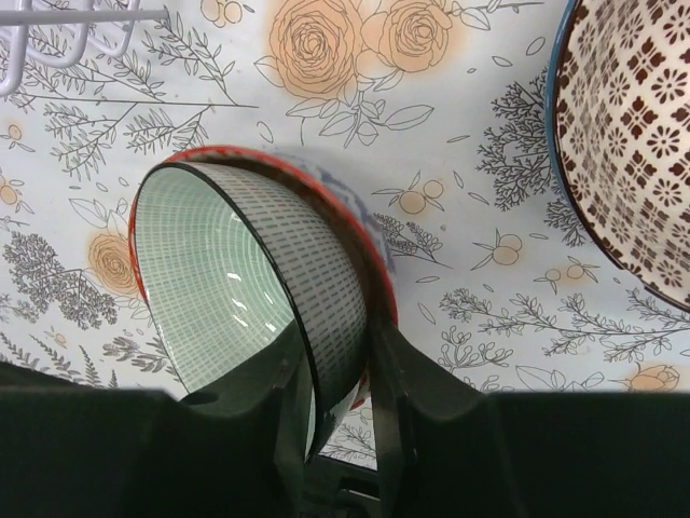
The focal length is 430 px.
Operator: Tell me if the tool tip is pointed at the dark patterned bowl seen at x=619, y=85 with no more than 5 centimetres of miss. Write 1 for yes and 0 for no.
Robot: 0
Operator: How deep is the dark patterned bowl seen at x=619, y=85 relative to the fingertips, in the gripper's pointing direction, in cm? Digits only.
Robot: 4.3
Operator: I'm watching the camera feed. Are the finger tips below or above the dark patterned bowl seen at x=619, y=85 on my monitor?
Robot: below
